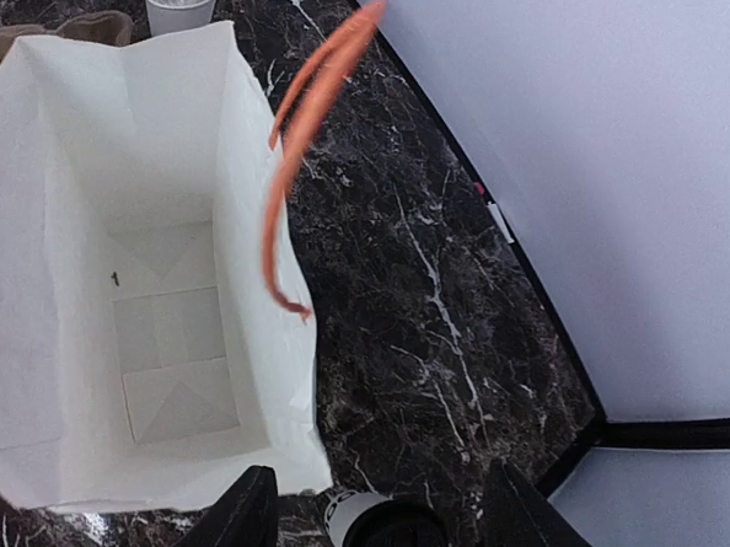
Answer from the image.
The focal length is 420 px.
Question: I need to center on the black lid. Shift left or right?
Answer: Right.

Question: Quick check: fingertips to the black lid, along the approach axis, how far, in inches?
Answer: Approximately 4.0 inches.

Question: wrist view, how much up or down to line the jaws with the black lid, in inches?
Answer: 8.2 inches down.

